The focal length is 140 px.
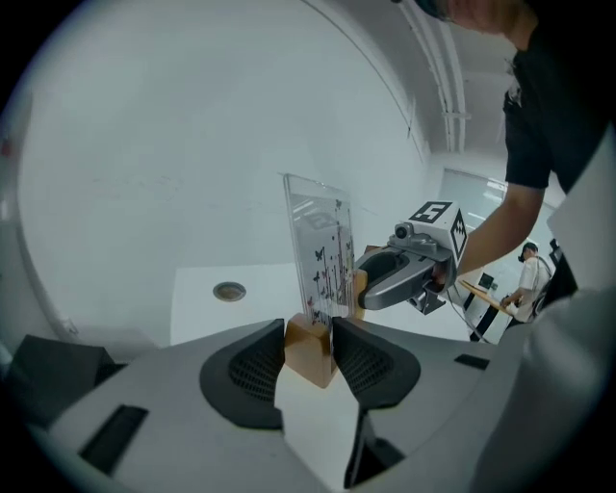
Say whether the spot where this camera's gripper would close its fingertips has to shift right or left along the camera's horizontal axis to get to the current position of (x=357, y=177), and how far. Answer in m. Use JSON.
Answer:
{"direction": "right", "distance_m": 0.313}

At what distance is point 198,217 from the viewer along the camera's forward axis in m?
0.430

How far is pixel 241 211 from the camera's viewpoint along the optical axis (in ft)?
1.705

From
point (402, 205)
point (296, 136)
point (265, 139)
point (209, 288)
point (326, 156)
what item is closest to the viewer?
point (209, 288)

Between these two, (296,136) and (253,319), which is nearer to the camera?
(253,319)

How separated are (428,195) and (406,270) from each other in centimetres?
285.3

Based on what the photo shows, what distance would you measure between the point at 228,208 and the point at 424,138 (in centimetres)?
276.0

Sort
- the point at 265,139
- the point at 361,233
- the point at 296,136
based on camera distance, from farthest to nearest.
the point at 361,233
the point at 296,136
the point at 265,139

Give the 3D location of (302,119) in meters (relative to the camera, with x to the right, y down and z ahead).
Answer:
(-0.022, -0.558, 0.510)

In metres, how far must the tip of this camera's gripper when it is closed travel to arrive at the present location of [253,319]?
0.170

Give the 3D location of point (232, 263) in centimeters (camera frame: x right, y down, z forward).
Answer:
(-31.5, 6.2, 56.9)

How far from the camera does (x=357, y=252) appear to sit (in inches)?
45.63

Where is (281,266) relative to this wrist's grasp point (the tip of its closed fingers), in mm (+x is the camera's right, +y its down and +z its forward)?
(-95, 6, 366)

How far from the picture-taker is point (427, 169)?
1.893 meters

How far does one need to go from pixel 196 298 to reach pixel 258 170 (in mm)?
476

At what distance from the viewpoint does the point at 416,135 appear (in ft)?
4.157

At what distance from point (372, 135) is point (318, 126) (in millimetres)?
515

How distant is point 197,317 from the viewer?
0.617 feet

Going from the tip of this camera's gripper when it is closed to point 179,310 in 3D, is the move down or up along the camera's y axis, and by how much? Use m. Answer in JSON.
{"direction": "down", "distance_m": 0.049}

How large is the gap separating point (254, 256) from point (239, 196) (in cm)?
26.3

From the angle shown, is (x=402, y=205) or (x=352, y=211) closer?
(x=352, y=211)

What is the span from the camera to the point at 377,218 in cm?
120.7

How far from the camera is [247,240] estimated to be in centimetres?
57.9

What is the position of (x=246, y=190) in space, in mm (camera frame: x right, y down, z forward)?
(-229, -220, 504)

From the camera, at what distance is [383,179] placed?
41.95 inches

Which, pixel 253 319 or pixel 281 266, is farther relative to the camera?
pixel 281 266

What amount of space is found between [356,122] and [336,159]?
0.305 metres
